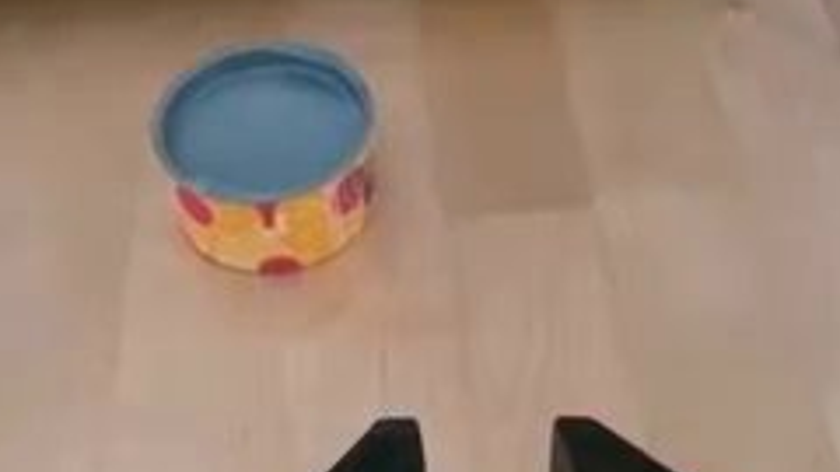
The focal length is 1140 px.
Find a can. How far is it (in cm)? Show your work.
Location: (267, 117)
Edge pixels: (261, 48), (270, 275)
Span in the image = √((270 − 261)² + (275 − 48)²) = 227 px
Physical span ≈ 7.3 cm
Distance = focal length × physical span / span in the image = 1140 × 7.3 / 227 = 36.7 cm
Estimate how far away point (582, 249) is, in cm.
34.1
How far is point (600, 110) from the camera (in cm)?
37.5
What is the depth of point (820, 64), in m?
0.384
